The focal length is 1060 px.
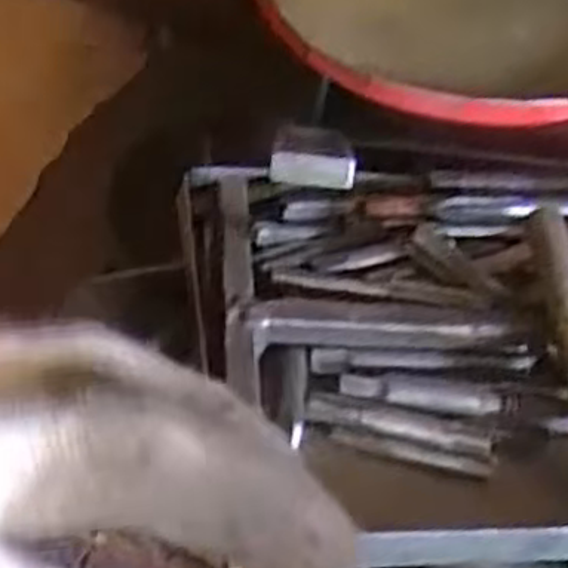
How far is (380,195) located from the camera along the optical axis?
0.390 m

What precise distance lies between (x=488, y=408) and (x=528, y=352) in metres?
0.027

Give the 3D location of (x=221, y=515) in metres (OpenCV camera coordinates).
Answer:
(-0.011, 0.042, 0.193)

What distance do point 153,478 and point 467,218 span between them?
0.225m

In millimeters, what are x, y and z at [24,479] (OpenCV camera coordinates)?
(-44, 34, 181)

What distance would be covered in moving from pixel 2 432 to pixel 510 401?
188mm

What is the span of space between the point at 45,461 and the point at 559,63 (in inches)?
13.12

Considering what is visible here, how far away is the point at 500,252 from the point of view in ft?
1.225

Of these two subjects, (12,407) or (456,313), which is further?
(456,313)

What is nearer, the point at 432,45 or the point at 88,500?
the point at 88,500

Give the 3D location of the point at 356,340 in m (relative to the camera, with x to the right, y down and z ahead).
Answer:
(0.023, 0.018, 0.334)

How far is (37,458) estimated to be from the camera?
0.600 ft

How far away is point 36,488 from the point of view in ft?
0.598

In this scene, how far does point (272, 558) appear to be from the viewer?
0.197 metres

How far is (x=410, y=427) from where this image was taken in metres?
0.319

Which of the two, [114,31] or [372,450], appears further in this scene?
[114,31]

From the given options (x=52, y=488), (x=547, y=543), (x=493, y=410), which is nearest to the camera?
(x=52, y=488)

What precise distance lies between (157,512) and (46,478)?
0.021 m

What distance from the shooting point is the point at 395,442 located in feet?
1.037

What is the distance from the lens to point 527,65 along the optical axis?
44.5 cm

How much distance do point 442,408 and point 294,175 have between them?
0.317 ft

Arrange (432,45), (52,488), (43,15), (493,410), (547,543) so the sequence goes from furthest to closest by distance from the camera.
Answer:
(43,15)
(432,45)
(493,410)
(547,543)
(52,488)

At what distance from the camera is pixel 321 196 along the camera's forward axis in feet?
1.250
